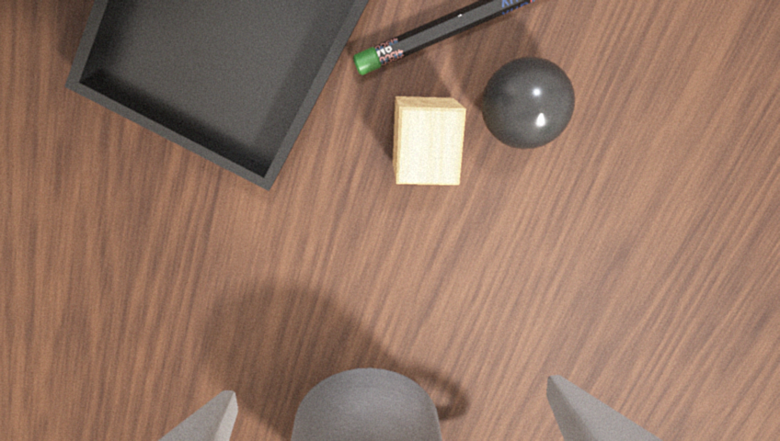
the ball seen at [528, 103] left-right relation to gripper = right
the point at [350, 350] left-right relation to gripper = left
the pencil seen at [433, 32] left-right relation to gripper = right
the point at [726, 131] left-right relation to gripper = right
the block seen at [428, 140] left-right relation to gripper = right
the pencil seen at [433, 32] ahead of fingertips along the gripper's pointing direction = 117 mm
